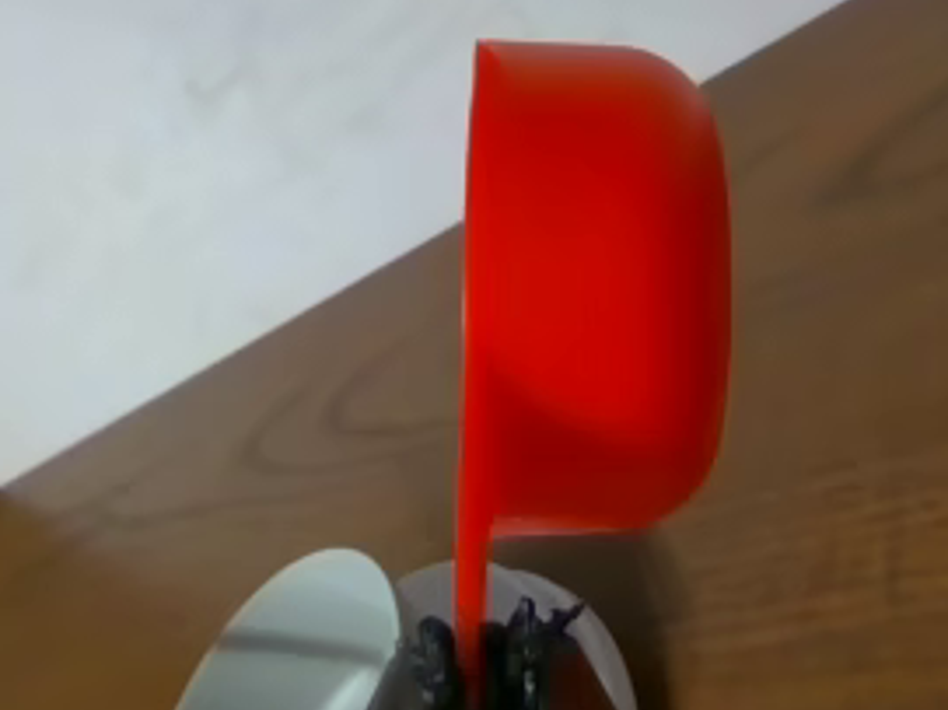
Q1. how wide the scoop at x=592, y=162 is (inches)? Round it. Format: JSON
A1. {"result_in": 1}

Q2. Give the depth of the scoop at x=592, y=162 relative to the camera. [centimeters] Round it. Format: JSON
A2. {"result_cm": 10}

